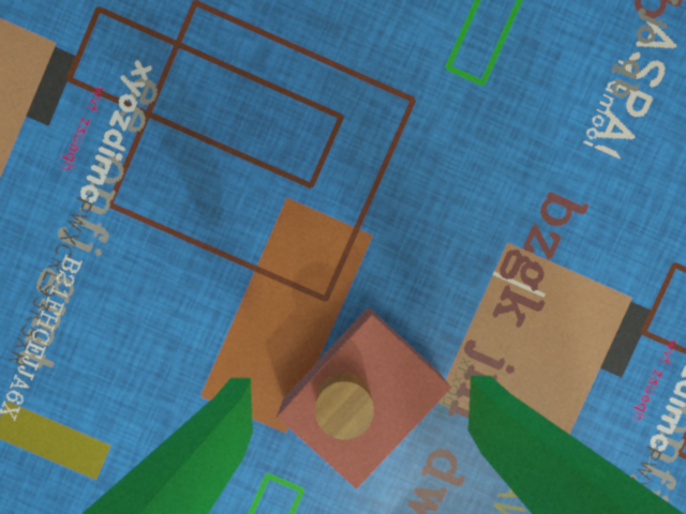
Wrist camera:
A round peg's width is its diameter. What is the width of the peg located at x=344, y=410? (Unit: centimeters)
About 2.7 cm.

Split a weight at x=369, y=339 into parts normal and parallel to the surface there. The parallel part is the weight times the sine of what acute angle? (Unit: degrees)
About 0°.

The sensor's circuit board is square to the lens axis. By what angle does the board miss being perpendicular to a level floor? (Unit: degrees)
About 88°.

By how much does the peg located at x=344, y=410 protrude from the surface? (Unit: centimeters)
About 1.4 cm.

